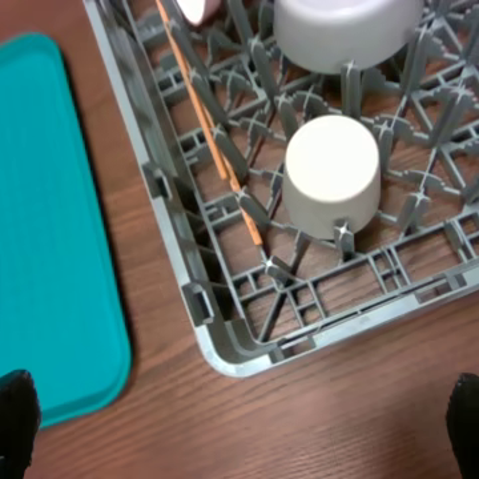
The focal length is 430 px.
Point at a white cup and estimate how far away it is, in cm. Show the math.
Pixel: (331, 170)
Opposite edges: (284, 177), (379, 177)
Span in the image = 379 - 284 = 95 px
Physical span ≈ 5.7 cm
Distance = focal length · physical span / span in the image = 430 · 5.7 / 95 = 25.8 cm
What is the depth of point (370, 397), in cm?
34.0
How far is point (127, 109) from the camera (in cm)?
32.7
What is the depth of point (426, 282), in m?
0.332
